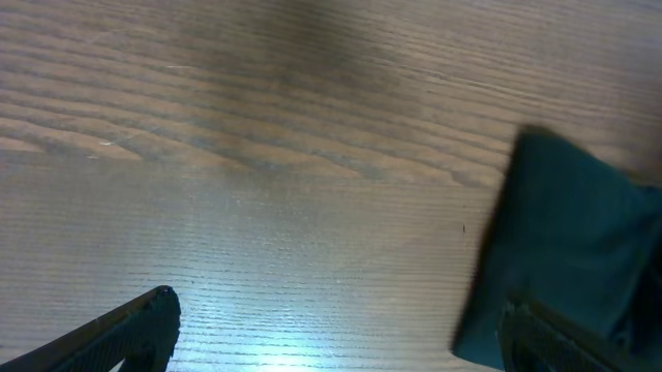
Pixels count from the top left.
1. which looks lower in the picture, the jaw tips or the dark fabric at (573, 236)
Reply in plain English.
In the picture, the jaw tips appear lower than the dark fabric at (573, 236).
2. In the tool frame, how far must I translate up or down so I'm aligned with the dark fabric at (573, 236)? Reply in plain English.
The gripper should go 4.1 inches down.
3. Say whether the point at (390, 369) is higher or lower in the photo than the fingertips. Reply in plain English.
The point at (390, 369) is lower in the photo.
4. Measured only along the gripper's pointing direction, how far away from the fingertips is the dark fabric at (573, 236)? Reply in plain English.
Estimated 7.3 inches.
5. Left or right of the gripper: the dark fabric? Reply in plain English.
The answer is right.
